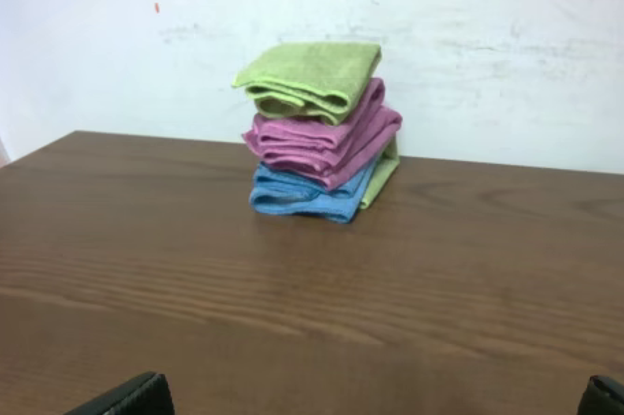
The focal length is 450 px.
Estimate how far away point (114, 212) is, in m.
0.47
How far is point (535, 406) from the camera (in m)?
0.29
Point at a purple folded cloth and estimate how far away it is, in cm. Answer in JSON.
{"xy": [329, 137], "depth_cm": 42.3}
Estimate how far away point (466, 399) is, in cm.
29.0
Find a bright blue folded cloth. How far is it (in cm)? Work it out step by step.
Location: (298, 194)
Endpoints: (250, 196), (365, 189)
Apparent size = √((365 − 250)² + (196 − 189)²) = 115 px
Real size ≈ 12.3 cm
Depth = focal length × real size / apparent size = 450 × 12.3 / 115 = 48.1 cm
